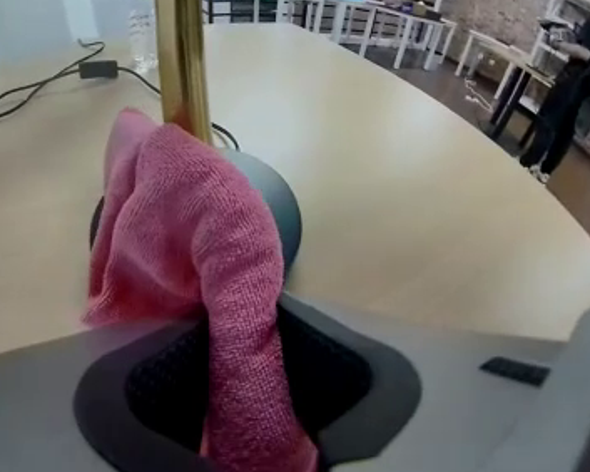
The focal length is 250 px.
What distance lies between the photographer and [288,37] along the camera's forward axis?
50.1 cm

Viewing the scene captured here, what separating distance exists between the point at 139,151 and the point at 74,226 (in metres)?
0.111

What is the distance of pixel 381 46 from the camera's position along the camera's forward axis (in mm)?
3647

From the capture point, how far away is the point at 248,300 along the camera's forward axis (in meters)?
0.091

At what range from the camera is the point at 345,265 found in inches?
6.86

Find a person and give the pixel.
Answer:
[579,81]

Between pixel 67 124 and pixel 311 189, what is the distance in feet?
0.931

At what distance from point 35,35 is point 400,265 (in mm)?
1241

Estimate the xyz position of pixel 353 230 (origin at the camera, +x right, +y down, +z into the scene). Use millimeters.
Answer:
(44, -4, 193)

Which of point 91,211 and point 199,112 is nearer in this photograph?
point 199,112

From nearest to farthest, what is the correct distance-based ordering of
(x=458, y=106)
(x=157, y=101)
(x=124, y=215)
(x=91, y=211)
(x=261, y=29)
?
(x=124, y=215) → (x=91, y=211) → (x=157, y=101) → (x=261, y=29) → (x=458, y=106)

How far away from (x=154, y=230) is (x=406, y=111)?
378 millimetres

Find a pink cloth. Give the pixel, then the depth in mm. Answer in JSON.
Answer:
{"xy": [213, 248], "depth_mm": 93}

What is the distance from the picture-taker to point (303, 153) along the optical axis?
23.6 cm

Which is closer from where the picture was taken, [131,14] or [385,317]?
[385,317]

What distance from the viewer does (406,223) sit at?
207mm

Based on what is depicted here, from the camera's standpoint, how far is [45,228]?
0.131 metres

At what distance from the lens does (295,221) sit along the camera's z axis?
16.1cm

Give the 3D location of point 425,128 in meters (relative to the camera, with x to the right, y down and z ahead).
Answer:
(0.185, -0.137, 0.316)

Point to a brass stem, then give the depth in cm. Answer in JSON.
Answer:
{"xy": [184, 56], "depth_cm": 7.0}
